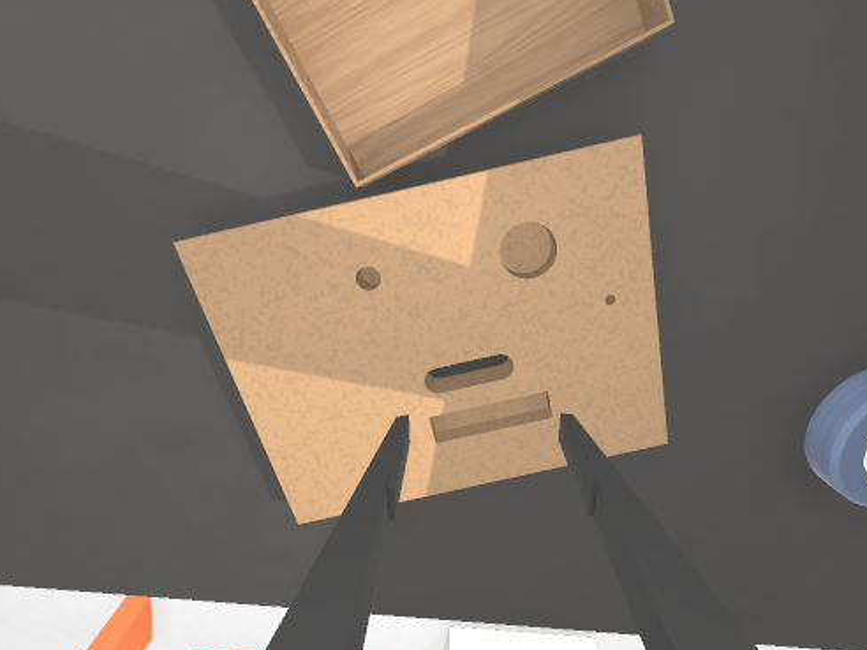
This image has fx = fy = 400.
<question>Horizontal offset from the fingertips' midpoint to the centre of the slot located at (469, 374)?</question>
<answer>Approximately 0.004 m</answer>
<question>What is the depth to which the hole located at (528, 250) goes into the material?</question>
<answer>Approximately 0.011 m</answer>
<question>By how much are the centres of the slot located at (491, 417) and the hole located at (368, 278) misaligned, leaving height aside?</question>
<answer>Approximately 0.099 m</answer>
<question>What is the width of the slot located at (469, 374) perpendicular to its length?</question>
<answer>Approximately 0.015 m</answer>
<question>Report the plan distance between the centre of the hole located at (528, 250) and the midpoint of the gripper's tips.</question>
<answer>Approximately 0.070 m</answer>
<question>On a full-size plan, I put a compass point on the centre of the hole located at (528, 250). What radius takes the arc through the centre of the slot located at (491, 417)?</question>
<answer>Approximately 0.092 m</answer>
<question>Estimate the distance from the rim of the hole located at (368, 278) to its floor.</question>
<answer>Approximately 0.012 m</answer>
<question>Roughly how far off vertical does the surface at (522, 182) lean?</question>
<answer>Approximately 90°</answer>
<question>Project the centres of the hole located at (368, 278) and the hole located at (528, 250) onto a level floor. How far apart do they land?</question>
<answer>Approximately 0.077 m</answer>
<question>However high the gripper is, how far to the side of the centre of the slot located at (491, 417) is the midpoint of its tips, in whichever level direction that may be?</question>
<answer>Approximately 0.027 m</answer>
